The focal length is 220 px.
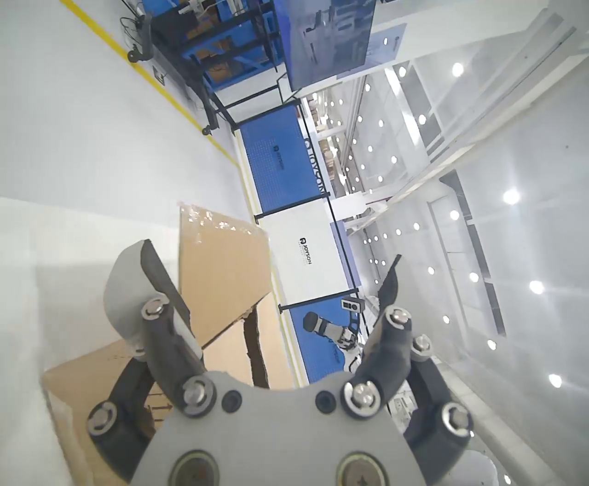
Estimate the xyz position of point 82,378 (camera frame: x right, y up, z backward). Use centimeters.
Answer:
(-17.5, -11.6, -17.9)

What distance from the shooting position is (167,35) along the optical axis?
5.359 ft

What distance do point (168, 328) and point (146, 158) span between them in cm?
161.4

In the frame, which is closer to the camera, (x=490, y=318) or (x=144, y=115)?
(x=144, y=115)

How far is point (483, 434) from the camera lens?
3.673m

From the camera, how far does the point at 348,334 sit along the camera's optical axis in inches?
24.59

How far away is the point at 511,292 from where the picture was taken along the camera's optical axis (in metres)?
3.479

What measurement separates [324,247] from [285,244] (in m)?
0.564

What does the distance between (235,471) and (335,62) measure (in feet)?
9.279

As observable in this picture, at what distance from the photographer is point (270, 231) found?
3.280 m

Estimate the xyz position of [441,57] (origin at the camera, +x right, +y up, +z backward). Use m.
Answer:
(2.732, 3.240, -3.459)

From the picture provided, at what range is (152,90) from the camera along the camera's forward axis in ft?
5.206

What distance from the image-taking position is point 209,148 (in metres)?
2.348

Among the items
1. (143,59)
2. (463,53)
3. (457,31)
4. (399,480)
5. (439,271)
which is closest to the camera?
(399,480)

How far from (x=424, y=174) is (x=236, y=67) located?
3885 millimetres

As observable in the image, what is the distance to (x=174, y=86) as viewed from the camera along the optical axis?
194.7cm

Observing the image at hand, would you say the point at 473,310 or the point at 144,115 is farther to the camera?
the point at 473,310

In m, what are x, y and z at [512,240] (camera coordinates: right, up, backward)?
(3.764, 0.101, -3.340)

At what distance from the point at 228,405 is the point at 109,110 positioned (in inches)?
63.82

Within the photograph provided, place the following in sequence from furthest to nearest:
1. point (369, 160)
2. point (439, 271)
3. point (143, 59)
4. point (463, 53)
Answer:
point (369, 160) → point (439, 271) → point (463, 53) → point (143, 59)

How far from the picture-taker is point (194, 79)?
203.3 cm

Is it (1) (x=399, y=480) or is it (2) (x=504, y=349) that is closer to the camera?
(1) (x=399, y=480)
